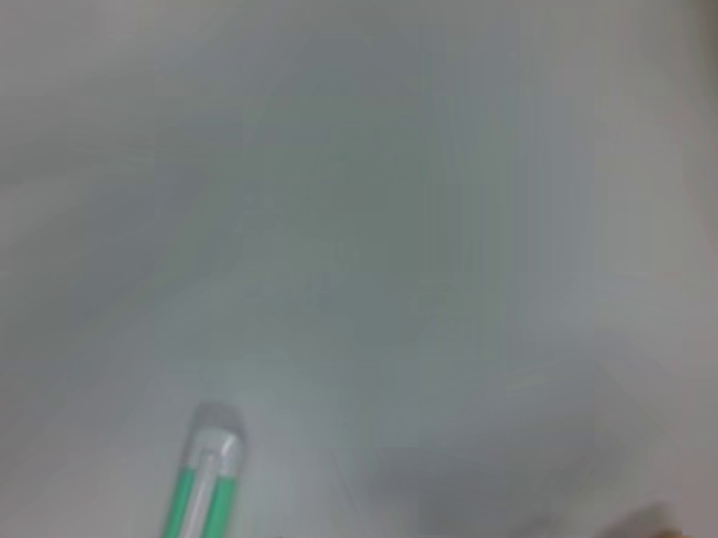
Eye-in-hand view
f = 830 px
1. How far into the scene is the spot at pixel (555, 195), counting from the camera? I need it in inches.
10.6 inches.
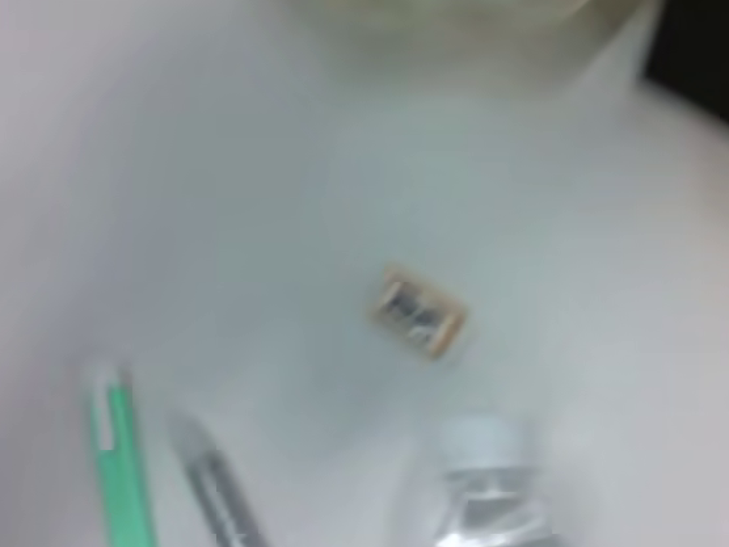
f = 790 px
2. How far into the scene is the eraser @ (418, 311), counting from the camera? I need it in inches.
12.7 inches.
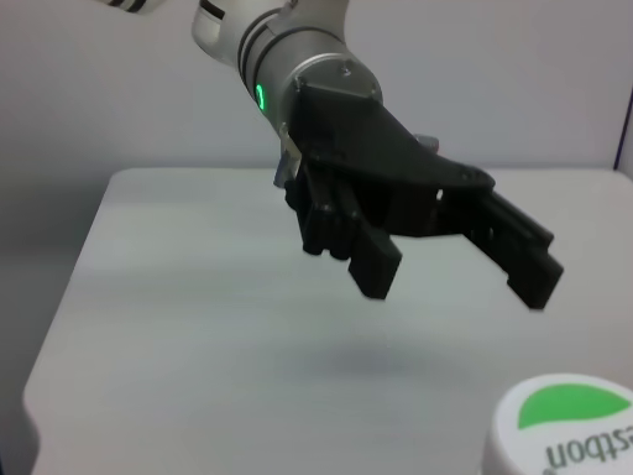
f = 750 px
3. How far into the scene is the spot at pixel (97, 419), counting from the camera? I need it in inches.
19.5 inches.
